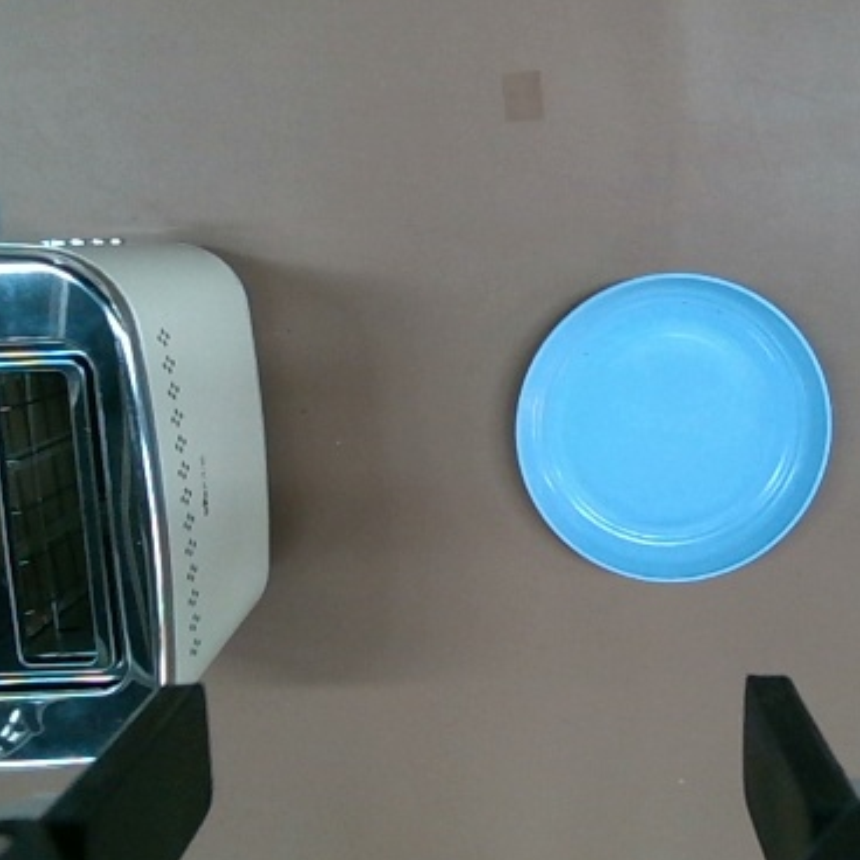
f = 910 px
Could you check whether the gripper is right or left of the toaster in this image? Right
Is the plate at [676, 419] currently left of the gripper? No
With the camera as the reference point, is the toaster closer or farther than the plate at [676, 419]? Closer
